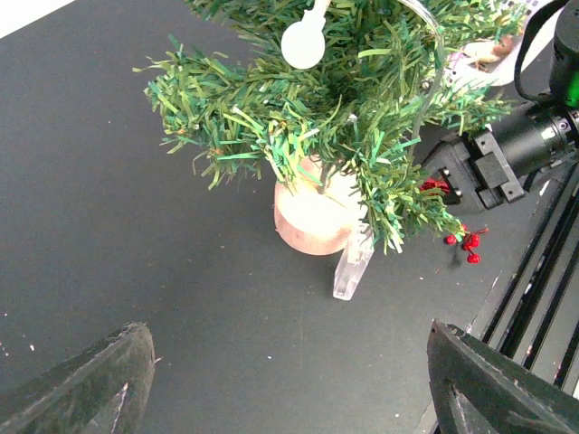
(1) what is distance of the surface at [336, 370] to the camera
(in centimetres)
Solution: Approximately 32.5 cm.
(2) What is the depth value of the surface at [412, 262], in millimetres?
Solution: Approximately 376 mm.
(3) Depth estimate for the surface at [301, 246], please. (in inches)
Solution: Approximately 14.3 in.
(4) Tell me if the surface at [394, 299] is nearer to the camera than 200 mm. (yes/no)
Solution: No.
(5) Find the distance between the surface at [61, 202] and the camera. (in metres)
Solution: Approximately 0.385 m.
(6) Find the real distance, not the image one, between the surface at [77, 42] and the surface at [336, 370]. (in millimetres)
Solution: Approximately 548 mm.
